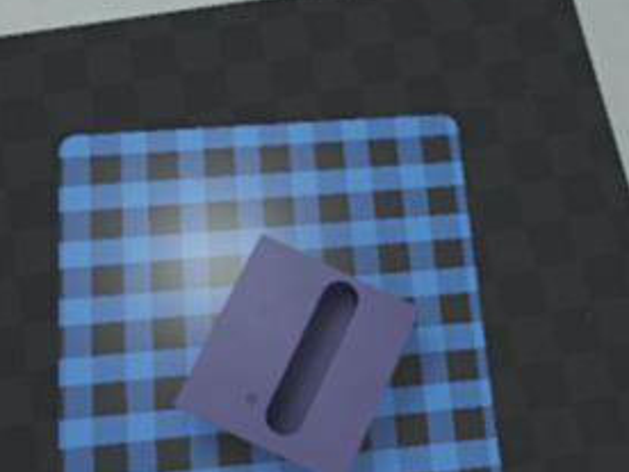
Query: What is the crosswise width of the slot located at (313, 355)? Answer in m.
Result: 0.032 m.
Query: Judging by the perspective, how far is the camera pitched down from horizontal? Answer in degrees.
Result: 77°.
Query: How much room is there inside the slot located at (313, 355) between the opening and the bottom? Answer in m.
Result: 0.047 m.
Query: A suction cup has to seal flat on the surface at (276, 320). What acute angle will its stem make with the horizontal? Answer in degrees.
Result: 89°.
